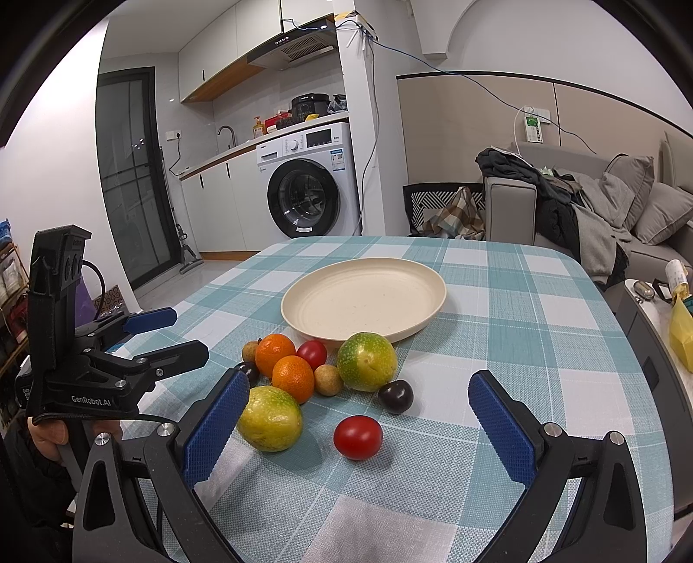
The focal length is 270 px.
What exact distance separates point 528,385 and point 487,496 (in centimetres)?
10.7

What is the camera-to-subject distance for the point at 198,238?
2.141 metres

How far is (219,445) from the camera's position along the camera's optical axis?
2.89 inches

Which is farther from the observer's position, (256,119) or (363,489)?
(256,119)

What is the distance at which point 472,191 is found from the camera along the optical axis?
1.470 m

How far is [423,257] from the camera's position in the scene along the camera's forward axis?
1.488 ft

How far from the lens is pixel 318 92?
150.5cm

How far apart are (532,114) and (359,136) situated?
107.6cm

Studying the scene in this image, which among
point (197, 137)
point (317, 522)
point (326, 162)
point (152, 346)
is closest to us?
point (317, 522)

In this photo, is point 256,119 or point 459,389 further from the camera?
point 256,119

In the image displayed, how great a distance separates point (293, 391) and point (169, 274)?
2517 mm

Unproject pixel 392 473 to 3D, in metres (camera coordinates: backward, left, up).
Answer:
(-0.147, -0.022, -0.114)

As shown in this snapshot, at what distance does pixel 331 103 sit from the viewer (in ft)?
3.729

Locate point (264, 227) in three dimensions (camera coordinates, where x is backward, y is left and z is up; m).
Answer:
(-1.717, 0.660, 0.503)

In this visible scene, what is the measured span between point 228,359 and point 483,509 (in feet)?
0.923

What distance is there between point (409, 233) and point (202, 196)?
172.9 centimetres

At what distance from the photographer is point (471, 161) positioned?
1400 millimetres

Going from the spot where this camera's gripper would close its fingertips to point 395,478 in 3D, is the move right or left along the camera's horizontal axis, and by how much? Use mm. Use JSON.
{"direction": "right", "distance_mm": 22}

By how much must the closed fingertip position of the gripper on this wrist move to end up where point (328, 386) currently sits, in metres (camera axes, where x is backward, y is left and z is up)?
(-0.072, 0.025, -0.033)

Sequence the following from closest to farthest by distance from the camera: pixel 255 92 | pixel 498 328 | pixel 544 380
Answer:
pixel 544 380, pixel 498 328, pixel 255 92

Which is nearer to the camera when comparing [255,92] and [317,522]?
[317,522]

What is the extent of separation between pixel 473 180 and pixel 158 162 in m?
2.555

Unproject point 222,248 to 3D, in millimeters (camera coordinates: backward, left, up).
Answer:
(-2042, 1180, 440)

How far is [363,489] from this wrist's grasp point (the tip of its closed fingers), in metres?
0.085

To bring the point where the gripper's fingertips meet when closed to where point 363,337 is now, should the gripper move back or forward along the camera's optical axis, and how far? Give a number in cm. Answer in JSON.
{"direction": "forward", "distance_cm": 7.0}

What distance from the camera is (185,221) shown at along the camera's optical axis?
80.03 inches

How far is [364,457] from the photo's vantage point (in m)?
0.147
